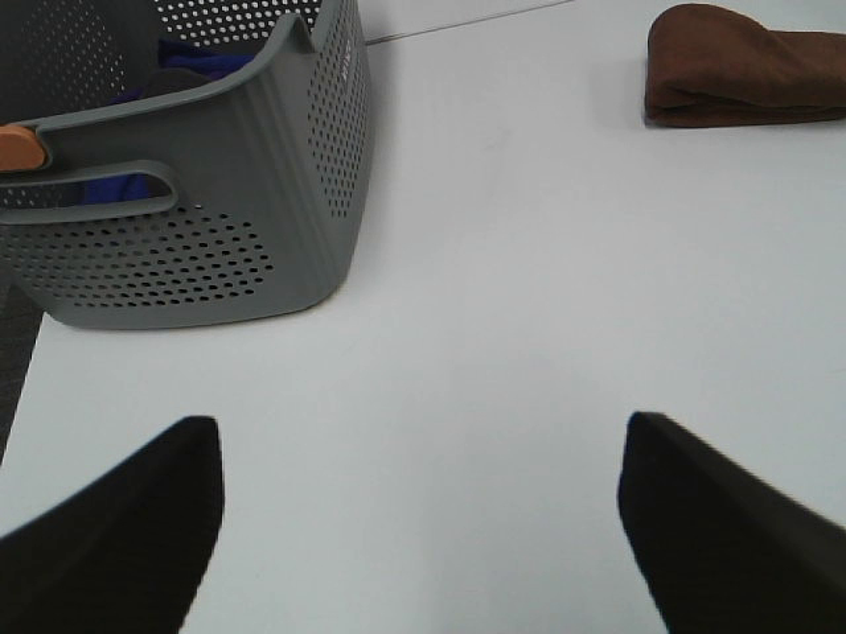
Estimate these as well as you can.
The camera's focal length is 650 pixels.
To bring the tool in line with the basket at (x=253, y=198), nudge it left.
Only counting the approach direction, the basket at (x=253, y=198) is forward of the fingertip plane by 273 mm.
